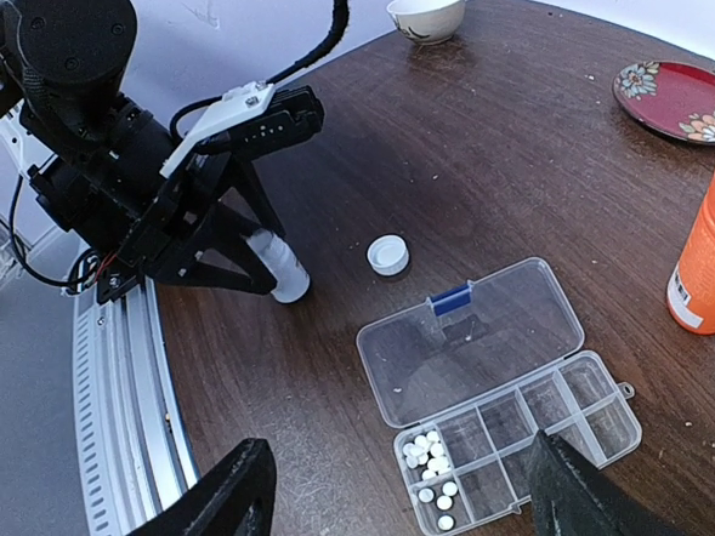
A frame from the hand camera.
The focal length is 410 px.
Q: If the gripper stays where it is, which is closer to its fingertips, the blue latch or the white cap at (386, 254)? Format: JSON
A: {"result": "blue latch"}
Q: Compare the pill organizer at (481, 366) and the white bottle: which one is farther from the gripper's fingertips? Format: JSON
A: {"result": "white bottle"}
